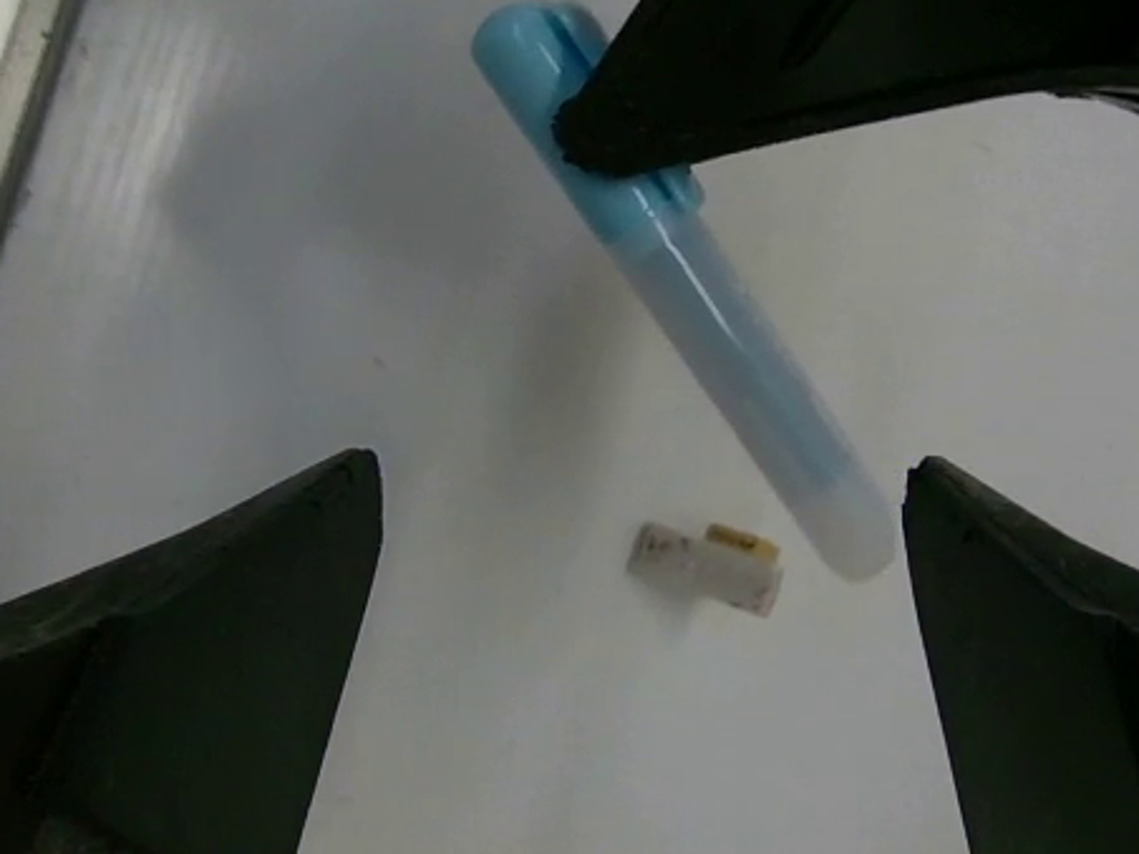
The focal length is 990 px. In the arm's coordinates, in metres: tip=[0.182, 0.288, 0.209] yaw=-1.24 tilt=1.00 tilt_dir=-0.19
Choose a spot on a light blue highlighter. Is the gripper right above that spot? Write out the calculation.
Light blue highlighter: pixel (540, 51)
Going straight down, the gripper lands at: (276, 381)
Error right in the image ≈ -0.004 m
Error up in the image ≈ 0.066 m
Image right, in the arm's axes = (cos(yaw), sin(yaw)) = (cos(-1.24), sin(-1.24)) = (0.325, -0.946)
Image up, in the arm's axes = (-sin(yaw), cos(yaw)) = (0.946, 0.325)
Move = error right × image right + error up × image up = -0.004 × (0.325, -0.946) + 0.066 × (0.946, 0.325) = (0.061, 0.025) m
New position = tip + move = (0.182, 0.288) + (0.061, 0.025) = (0.243, 0.313) m
Length of the move = √(0.061² + 0.025²) = 0.066 m
Lined up (within 0.02 m)? 0.066 ≥ 0.02, so no
